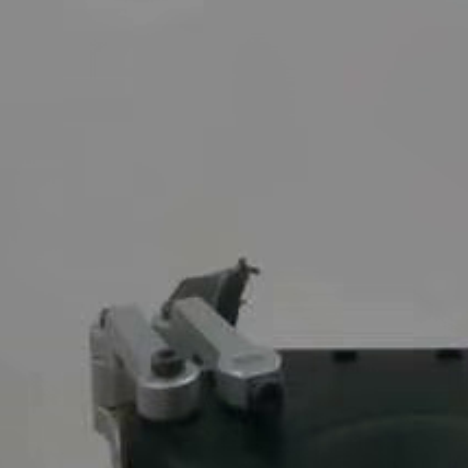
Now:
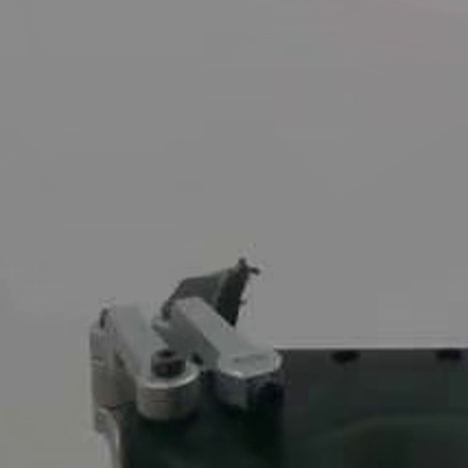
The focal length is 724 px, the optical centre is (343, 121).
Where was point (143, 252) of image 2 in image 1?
[158, 152]
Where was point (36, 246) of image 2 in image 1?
[54, 146]
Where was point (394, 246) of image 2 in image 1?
[403, 146]
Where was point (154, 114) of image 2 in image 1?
[164, 18]
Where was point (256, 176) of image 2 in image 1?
[267, 78]
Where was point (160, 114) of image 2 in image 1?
[171, 18]
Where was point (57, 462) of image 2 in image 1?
[84, 348]
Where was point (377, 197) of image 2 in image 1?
[386, 99]
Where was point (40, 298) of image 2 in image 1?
[60, 196]
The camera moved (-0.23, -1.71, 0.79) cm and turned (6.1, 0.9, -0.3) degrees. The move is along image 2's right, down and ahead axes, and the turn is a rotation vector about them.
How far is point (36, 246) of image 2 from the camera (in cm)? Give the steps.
In image 1: (54, 146)
Lens distortion: small
Corrected for the turn = (54, 146) rotated by (-6.1, -0.9, 0.3) degrees = (38, 223)
Shift in y = 223 - 246 = -23 px
Pixels from centre = 223 - 121 = 102 px
Depth = (focal length · move down - pixels from centre · move ahead) / shift = (724 · (-1.71) - 102 · 0.79) / (-23) = (-1238.04 - 80.58) / (-23) = -1318.62 / (-23) = 57.3 cm
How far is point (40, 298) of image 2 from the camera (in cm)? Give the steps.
In image 1: (60, 196)
Lens distortion: small
Corrected for the turn = (60, 196) rotated by (-6.1, -0.9, 0.3) degrees = (41, 274)
Shift in y = 274 - 298 = -24 px
Pixels from centre = 274 - 121 = 153 px
Depth = (focal length · move down - pixels from centre · move ahead) / shift = (724 · (-1.71) - 153 · 0.79) / (-24) = (-1238.04 - 120.87) / (-24) = -1358.91 / (-24) = 56.6 cm
